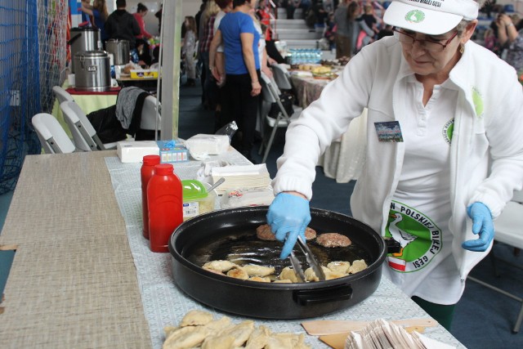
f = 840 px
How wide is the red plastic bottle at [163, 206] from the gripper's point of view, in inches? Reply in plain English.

The estimated width of the red plastic bottle at [163, 206] is 3.4 inches.

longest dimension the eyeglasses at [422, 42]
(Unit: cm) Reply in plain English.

The estimate for the length of the eyeglasses at [422, 42] is 13.5 centimeters.

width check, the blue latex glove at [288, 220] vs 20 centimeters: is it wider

nope

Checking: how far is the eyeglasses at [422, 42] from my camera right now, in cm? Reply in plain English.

The eyeglasses at [422, 42] appears at a camera distance of 207.7 centimeters.

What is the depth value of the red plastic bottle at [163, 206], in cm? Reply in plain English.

The camera sees the red plastic bottle at [163, 206] at a depth of 209.3 centimeters.

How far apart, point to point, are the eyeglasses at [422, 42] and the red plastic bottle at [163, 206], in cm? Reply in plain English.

The distance of the eyeglasses at [422, 42] from the red plastic bottle at [163, 206] is about 75.9 centimeters.

